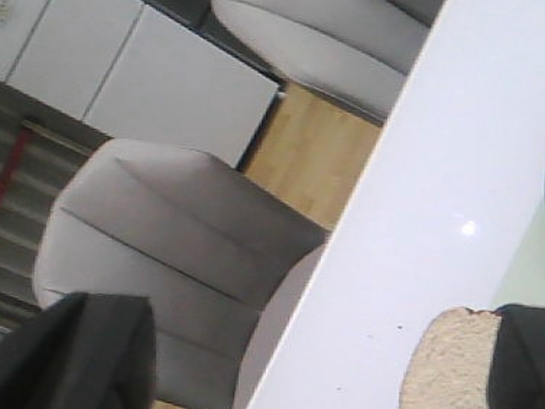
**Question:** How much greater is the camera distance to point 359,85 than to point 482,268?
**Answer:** 23.6 inches

